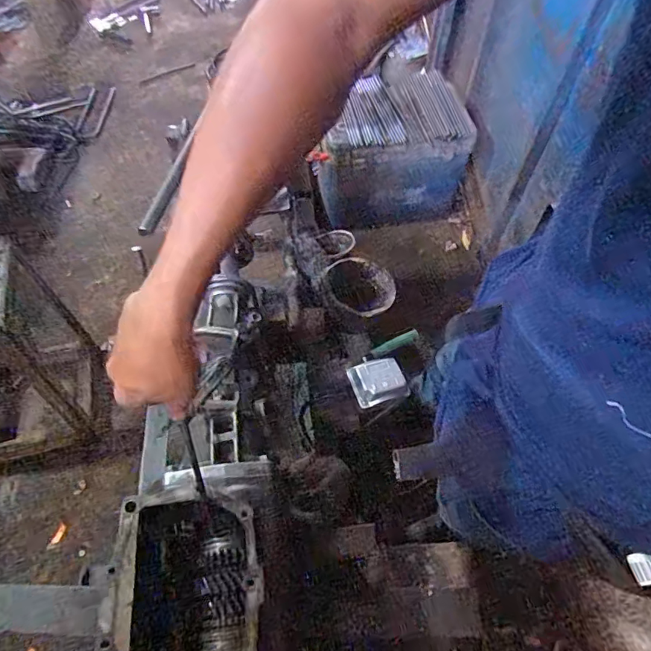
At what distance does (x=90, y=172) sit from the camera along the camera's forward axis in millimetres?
1950

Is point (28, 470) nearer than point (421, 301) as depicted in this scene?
No

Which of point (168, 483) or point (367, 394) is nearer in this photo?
point (168, 483)

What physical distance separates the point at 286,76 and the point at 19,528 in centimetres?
139.0

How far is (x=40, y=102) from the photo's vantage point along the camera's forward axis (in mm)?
2177

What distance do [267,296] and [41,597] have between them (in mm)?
1027

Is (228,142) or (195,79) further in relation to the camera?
(195,79)

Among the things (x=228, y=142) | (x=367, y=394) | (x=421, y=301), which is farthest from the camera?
(x=421, y=301)

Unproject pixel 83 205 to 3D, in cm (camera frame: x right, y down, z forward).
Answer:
(-95.4, -47.4, 187.9)

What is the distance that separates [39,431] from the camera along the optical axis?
1382mm

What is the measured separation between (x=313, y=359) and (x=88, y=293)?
3.963ft

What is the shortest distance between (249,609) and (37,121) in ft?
7.558

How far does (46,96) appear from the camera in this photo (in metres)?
2.215

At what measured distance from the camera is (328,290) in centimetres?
81.2

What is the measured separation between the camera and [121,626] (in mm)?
451

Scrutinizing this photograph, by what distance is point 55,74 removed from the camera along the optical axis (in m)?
2.289

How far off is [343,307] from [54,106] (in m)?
2.081

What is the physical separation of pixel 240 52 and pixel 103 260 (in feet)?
5.472

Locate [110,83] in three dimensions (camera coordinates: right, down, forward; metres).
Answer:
(-1.027, -1.157, 2.279)

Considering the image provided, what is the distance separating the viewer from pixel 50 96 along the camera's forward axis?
2222 millimetres

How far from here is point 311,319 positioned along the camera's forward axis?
0.785 metres

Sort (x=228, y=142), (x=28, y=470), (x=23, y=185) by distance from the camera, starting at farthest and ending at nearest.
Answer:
1. (x=23, y=185)
2. (x=28, y=470)
3. (x=228, y=142)

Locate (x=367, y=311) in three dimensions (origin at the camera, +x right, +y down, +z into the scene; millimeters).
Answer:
(72, -24, 814)
